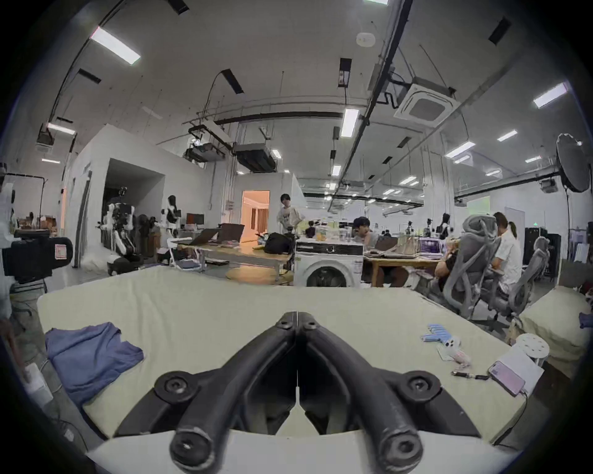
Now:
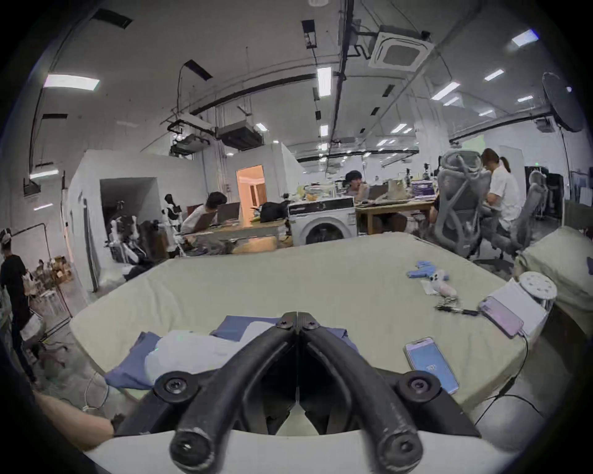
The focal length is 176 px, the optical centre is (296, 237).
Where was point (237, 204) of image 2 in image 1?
[242, 226]
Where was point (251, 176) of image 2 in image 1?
[256, 199]
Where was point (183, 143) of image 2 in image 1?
[199, 150]
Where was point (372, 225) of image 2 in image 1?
[376, 276]
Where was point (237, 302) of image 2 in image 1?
[238, 347]
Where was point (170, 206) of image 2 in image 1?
[171, 208]
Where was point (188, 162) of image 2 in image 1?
[199, 169]
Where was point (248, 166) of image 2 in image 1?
[256, 189]
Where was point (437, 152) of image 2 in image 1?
[441, 208]
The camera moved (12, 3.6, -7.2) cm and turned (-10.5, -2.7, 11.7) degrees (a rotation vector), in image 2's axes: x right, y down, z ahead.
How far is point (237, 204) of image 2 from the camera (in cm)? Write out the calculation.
Match in image 1: (242, 226)
Lens distortion: small
Corrected for the turn = (242, 226) rotated by (10.5, 2.7, -11.7) degrees = (245, 204)
Parallax in x = 245 - 237 = 8 px, too small to triangulate
Depth ≈ 187.7 cm
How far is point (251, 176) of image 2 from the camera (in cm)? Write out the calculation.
Match in image 1: (256, 199)
Lens distortion: small
Corrected for the turn = (256, 199) rotated by (10.5, 2.7, -11.7) degrees = (252, 173)
Parallax in y = 173 - 176 = -3 px, too small to triangulate
Depth ≈ 627.1 cm
